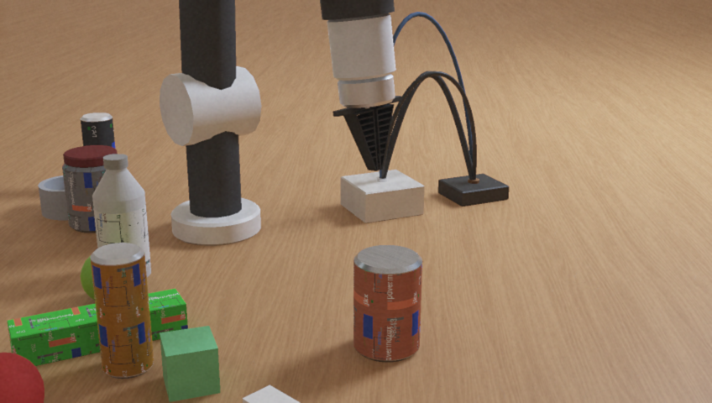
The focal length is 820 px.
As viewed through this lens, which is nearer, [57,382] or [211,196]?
[57,382]

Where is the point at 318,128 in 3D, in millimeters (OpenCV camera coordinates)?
(-86, -167, 1886)

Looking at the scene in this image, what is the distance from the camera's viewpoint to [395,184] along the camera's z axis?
4.325 ft

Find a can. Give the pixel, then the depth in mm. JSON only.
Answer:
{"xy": [387, 302], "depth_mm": 857}

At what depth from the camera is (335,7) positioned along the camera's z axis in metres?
0.851

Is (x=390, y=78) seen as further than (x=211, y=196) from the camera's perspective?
No

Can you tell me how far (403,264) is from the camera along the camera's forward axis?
2.817 feet

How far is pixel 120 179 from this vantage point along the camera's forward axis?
104.5 centimetres

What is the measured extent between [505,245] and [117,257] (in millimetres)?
604

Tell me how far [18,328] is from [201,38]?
0.464 m

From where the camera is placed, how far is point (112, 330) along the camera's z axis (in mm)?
828

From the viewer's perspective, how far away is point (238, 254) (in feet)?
3.835

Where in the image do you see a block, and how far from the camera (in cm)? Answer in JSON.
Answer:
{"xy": [190, 363], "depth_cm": 80.4}

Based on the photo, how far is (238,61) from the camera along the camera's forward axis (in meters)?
2.792

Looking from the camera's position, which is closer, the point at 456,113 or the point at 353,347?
the point at 353,347

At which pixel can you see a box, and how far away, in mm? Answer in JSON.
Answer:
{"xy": [81, 329], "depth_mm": 884}

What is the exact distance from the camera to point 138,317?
0.833 m

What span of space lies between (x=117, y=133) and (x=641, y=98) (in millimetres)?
1376

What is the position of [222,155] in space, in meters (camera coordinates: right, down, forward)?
(-0.193, -0.066, 1.188)

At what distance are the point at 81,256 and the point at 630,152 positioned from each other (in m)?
1.117
